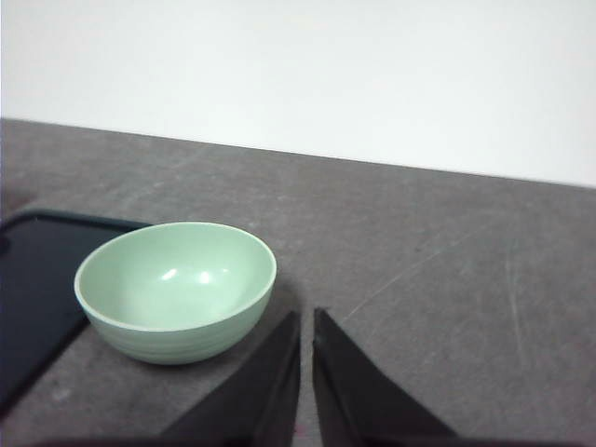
Query: Which horizontal direction does the green bowl at (170, 292) take toward the tray at (44, 242) in this image, right or left?
Result: Left
Query: Is the green bowl at (170, 292) too broad to fit between fingers with a 6.5 cm opening? Yes or no?
Result: Yes
